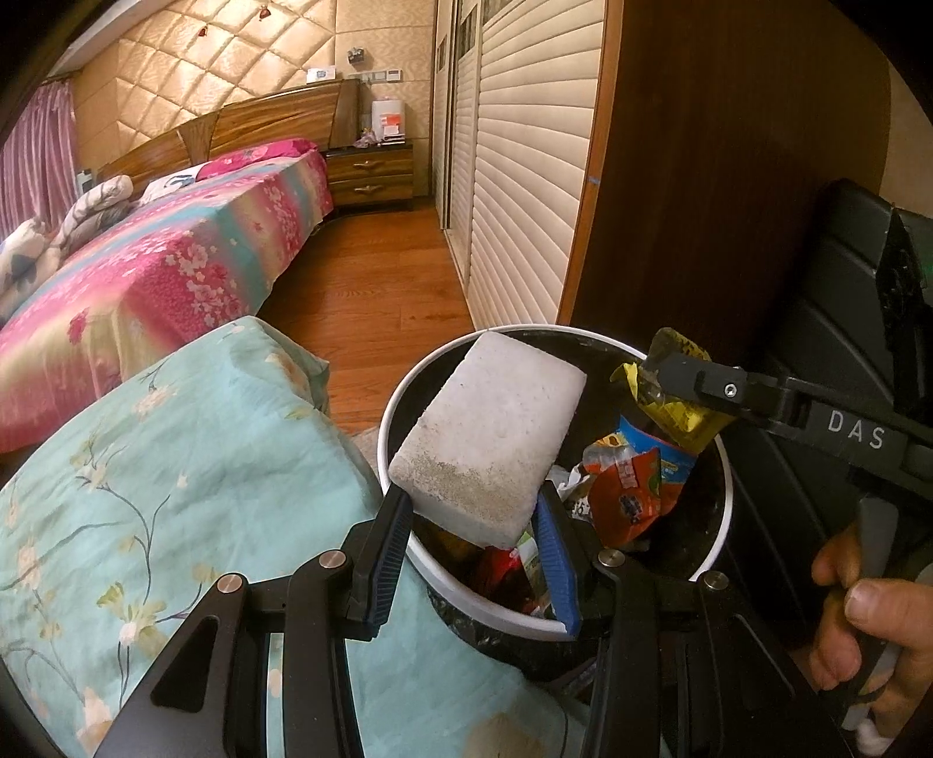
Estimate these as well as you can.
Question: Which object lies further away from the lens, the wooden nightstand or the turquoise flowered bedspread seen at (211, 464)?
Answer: The wooden nightstand is farther.

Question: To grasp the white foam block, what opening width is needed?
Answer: 4.5 centimeters, roughly.

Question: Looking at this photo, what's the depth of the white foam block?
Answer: 11.2 centimeters or so.

